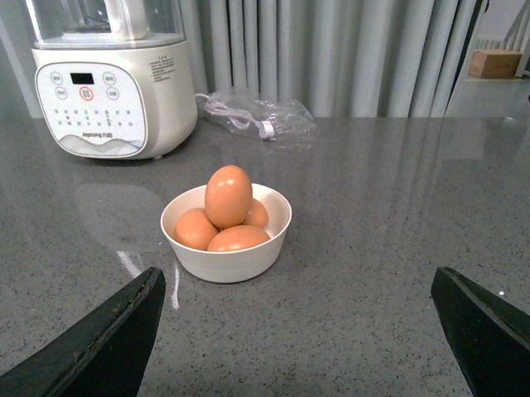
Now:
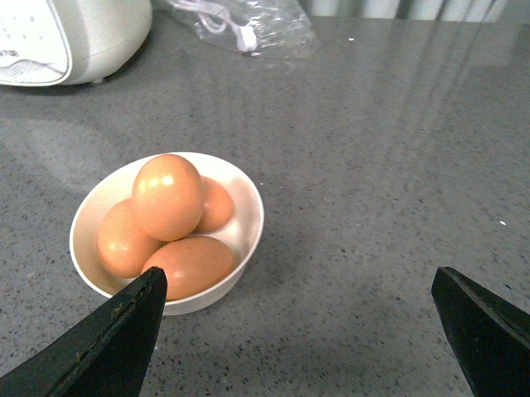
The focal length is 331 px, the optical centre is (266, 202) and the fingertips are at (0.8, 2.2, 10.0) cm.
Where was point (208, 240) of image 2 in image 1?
[252, 227]
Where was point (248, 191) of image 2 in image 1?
[279, 201]
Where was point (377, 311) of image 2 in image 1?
[380, 281]
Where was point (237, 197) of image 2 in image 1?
[270, 207]
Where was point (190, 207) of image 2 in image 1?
[243, 200]
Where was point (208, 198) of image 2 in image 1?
[251, 207]
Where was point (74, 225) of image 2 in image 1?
[162, 218]
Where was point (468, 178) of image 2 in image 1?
[443, 205]
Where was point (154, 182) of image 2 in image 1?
[221, 183]
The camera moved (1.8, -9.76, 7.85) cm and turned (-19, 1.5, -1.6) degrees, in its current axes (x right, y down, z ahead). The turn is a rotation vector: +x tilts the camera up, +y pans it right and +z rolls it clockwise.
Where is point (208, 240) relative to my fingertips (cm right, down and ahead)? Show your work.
Match in image 1: (252, 227)
Lens distortion: small
Corrected for the turn = (252, 227) rotated by (19, -1.5, 1.6) degrees = (244, 115)
Shift in y = 115 - 240 = -125 px
Pixels from centre = 115 - 202 = -87 px
Depth = (focal length * move down - pixels from centre * move ahead) / shift = (331 * (-9.76) - (-87) * 7.85) / (-125) = (-3230.56 - (-682.95)) / (-125) = -2547.61 / (-125) = 20.4 cm
Right of the camera = (x - centre x) * depth / focal length = (208 - 266) * 20.4 / 331 = -3.6 cm
Down from the camera = (y - centre y) * depth / focal length = (240 - 202) * 20.4 / 331 = 2.3 cm
From the fingertips = (right, down, depth) - fingertips = (-3.6, 2.3, 20.4) - (0.8, 2.2, 10.0) = (-4.4, 0.1, 10.4) cm
Would the fingertips close on that exact spot? no
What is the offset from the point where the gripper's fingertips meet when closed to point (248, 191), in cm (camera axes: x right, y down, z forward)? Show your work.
Match in image 1: (279, 201)
Lens distortion: small
Corrected for the turn = (279, 201) rotated by (19, -1.5, 1.6) degrees = (272, 87)
Shift in y = 87 - 191 = -104 px
Pixels from centre = 87 - 202 = -115 px
Depth = (focal length * move down - pixels from centre * move ahead) / shift = (331 * (-9.76) - (-115) * 7.85) / (-104) = (-3230.56 - (-902.75)) / (-104) = -2327.81 / (-104) = 22.4 cm
Right of the camera = (x - centre x) * depth / focal length = (248 - 266) * 22.4 / 331 = -1.2 cm
Down from the camera = (y - centre y) * depth / focal length = (191 - 202) * 22.4 / 331 = -0.7 cm
From the fingertips = (right, down, depth) - fingertips = (-1.2, -0.7, 22.4) - (0.8, 2.2, 10.0) = (-2.0, -2.9, 12.4) cm
Would the fingertips close on that exact spot? no
